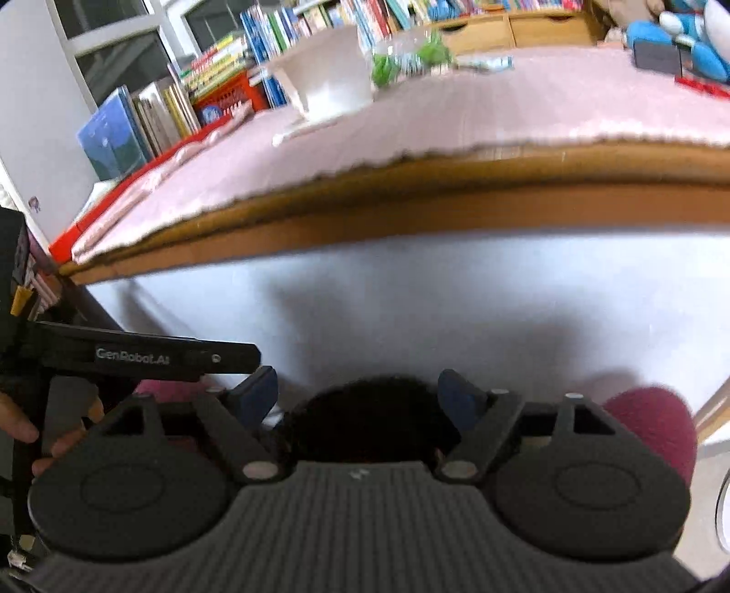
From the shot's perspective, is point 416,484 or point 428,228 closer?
point 416,484

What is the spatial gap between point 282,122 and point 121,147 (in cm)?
46.4

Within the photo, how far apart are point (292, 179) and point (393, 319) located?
192 millimetres

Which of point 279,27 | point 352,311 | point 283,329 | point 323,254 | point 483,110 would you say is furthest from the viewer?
point 279,27

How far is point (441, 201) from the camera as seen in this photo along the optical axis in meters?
0.217

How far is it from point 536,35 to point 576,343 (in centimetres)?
64.5

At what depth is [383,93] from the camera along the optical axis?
376mm

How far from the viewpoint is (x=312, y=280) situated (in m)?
0.361

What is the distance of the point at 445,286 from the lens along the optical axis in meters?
0.310

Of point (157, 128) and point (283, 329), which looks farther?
point (157, 128)

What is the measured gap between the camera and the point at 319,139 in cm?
29.4

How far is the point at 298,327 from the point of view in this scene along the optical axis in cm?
43.6

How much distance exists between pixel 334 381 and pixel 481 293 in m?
0.293

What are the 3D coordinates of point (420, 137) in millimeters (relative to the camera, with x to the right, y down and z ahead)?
(40, -98, 202)

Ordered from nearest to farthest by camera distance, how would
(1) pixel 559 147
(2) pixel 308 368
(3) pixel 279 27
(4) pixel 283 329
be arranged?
(1) pixel 559 147
(4) pixel 283 329
(2) pixel 308 368
(3) pixel 279 27

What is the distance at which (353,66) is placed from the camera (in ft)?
1.037

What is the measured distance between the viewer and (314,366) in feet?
1.639

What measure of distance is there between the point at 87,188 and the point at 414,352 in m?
0.887

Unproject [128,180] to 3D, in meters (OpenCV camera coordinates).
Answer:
(-0.452, -0.215, 0.527)

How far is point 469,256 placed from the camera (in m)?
0.278

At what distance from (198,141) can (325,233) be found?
614mm

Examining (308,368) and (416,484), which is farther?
(308,368)

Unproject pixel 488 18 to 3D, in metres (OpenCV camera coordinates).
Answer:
(0.274, -0.576, 0.509)
